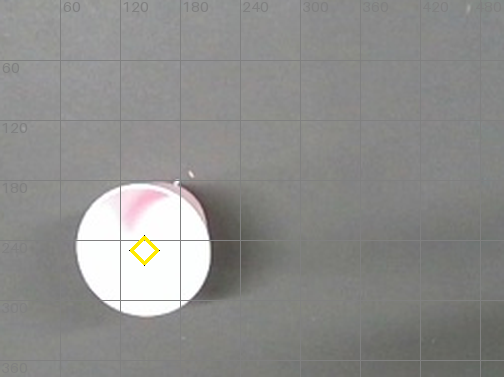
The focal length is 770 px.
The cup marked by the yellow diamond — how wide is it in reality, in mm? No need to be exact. 79
